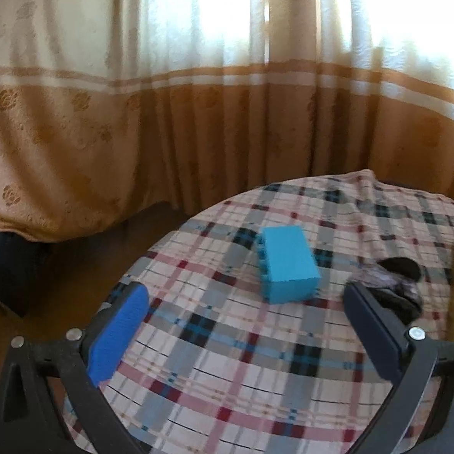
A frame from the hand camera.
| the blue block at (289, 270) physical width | 1.8 inches |
